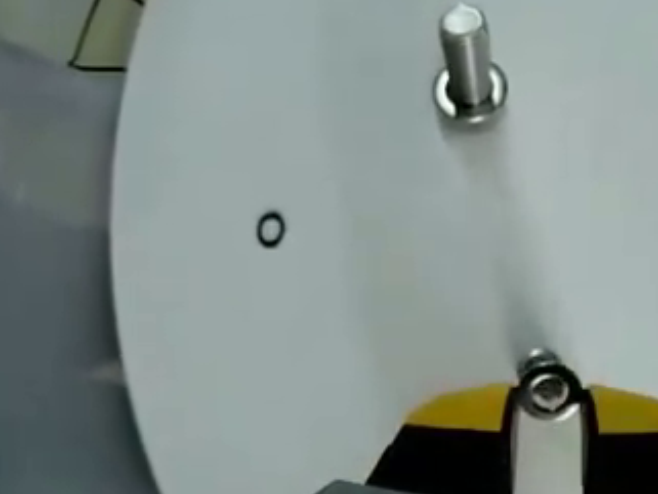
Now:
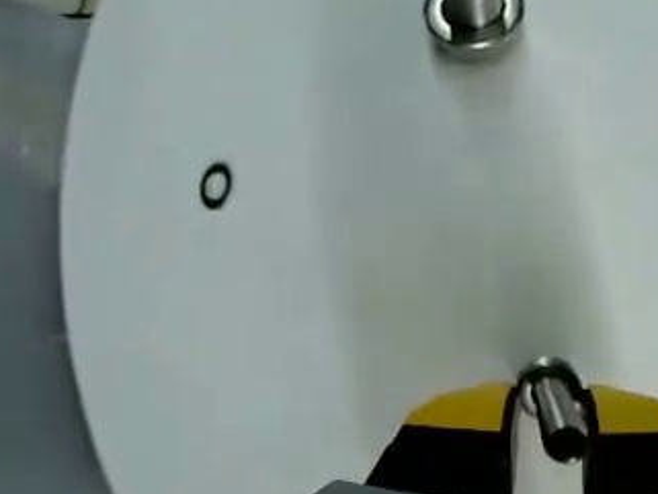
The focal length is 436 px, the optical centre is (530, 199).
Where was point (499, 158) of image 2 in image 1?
[494, 203]
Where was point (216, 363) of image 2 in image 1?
[275, 371]
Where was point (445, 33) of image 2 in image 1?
[449, 110]
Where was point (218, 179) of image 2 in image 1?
[272, 224]
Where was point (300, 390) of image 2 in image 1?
[349, 385]
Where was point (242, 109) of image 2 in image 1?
[288, 169]
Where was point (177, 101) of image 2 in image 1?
[226, 160]
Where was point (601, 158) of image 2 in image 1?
[570, 198]
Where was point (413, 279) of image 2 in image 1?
[435, 294]
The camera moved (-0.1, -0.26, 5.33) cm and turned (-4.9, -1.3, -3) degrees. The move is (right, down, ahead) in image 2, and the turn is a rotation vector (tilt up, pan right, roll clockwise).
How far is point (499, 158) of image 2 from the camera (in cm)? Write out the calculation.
In image 1: (494, 203)
Lens distortion: small
Without the rotation = (494, 203) rotated by (4.9, 1.3, 3) degrees = (505, 164)
Parallax in x = 505 - 499 = 6 px, too small to triangulate
Estimated depth ≈ 14.9 cm
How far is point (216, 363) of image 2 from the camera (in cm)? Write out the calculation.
In image 1: (275, 371)
Lens distortion: too large to triangulate
Estimated depth ≈ 12.7 cm
